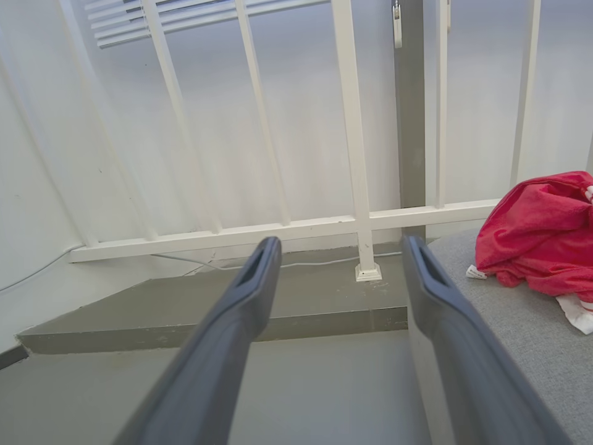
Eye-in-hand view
Input: In this picture, how far from the camera is the spot at pixel x=59, y=156, in centimeters? Leave out the unit.
Output: 87.6
Input: How far back is the spot at pixel x=60, y=186 relative to the spot at pixel x=423, y=211, as seen by the camera, in centimeters? Leave out the unit.
Output: 12.3
Input: Which lies at a shorter distance from the camera: the spot at pixel x=302, y=371 or the spot at pixel x=269, y=26?
Output: spot at pixel x=302, y=371
Input: Now find how far the spot at pixel x=290, y=117 is from the spot at pixel x=417, y=118. Use centimeters. Leave out the unit.
Output: 38.8
Input: Distance, the spot at pixel x=59, y=156 to the spot at pixel x=269, y=26, in centimeters? Leave out the unit.
Output: 67.9
Input: Guess how far the spot at pixel x=290, y=117 is from the lens. Use centimeters. Leave out the unit.
Output: 95.6
